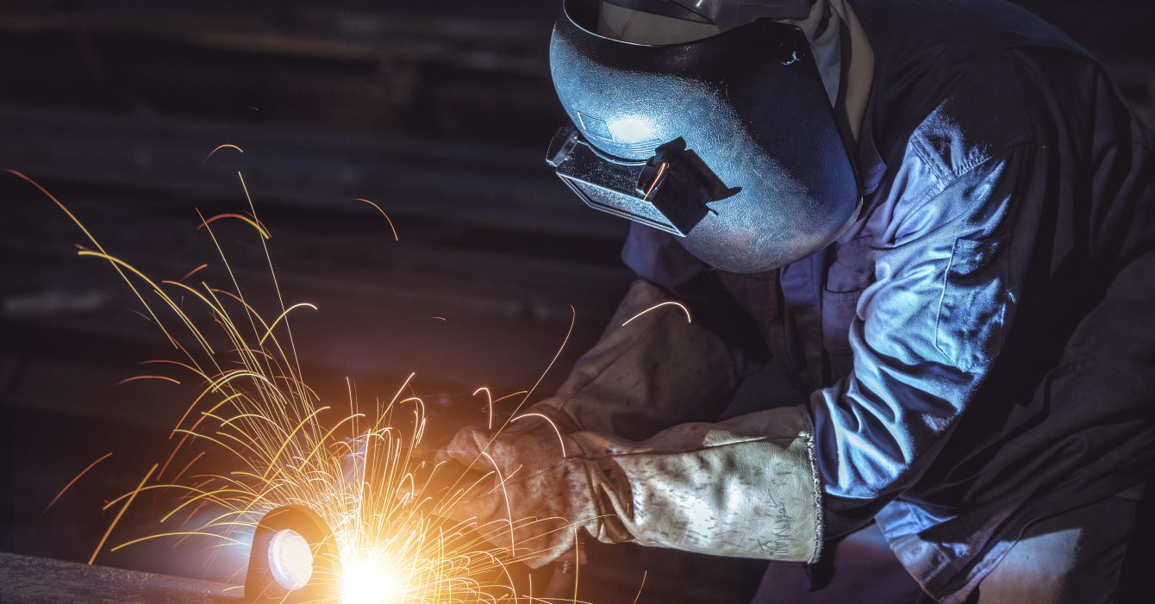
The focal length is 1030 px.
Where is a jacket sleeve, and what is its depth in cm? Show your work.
Location: (921, 331)
Endpoints: (835, 521), (1012, 146)
Span in the image = sqrt((1012 - 835)**2 + (521 - 146)**2) = 415 px
Real span ~ 36.6 cm
Distance from the camera = focal length * real span / span in the image = 1030 * 36.6 / 415 = 90.8 cm
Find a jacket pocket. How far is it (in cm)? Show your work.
Location: (972, 302)
Endpoints: (964, 370), (982, 240)
Span in the image = sqrt((982 - 964)**2 + (370 - 240)**2) = 131 px
Real span ~ 11.2 cm
Distance from the camera = focal length * real span / span in the image = 1030 * 11.2 / 131 = 88.1 cm
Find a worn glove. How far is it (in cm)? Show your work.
Location: (652, 489)
Endpoints: (451, 511), (818, 486)
Span in the image = sqrt((818 - 451)**2 + (511 - 486)**2) = 368 px
Real span ~ 35.4 cm
Distance from the camera = focal length * real span / span in the image = 1030 * 35.4 / 368 = 99.1 cm
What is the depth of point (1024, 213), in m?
0.874
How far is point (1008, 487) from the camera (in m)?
1.007
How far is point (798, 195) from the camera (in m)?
0.898
